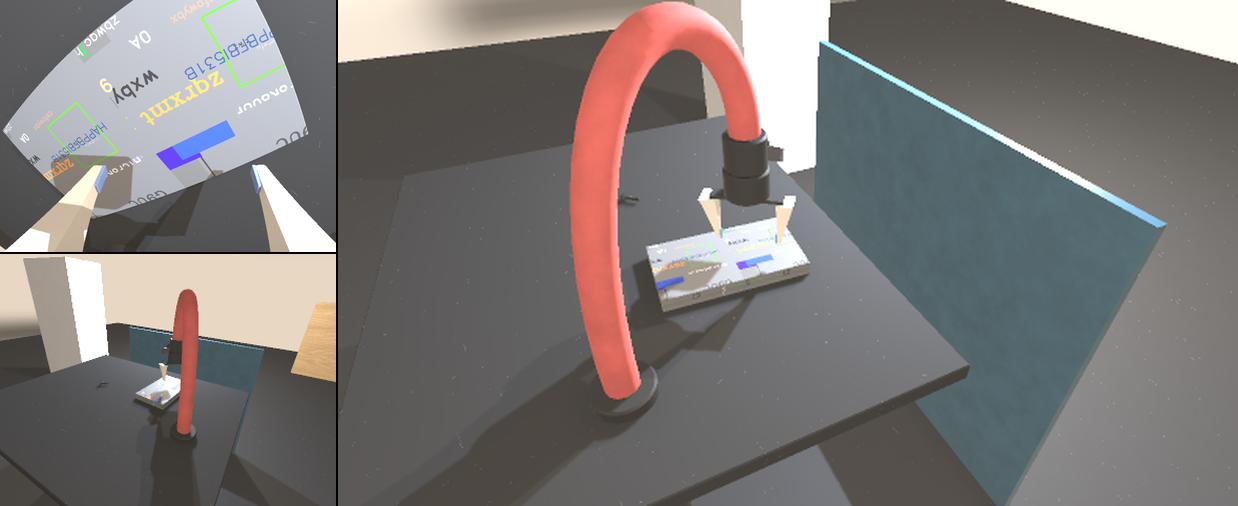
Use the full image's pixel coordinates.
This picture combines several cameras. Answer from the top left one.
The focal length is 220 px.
The depth of the spot at pixel (90, 239) is 32.6 cm.
The distance separating the spot at pixel (90, 239) and the box at (162, 95) is roughly 31.1 cm.
Seen from the camera, the box at (162, 95) lies at a depth of 14.7 cm.
Seen from the camera, the spot at pixel (36, 123) lies at a depth of 17.4 cm.
The spot at pixel (5, 20) has a depth from the camera of 14.9 cm.
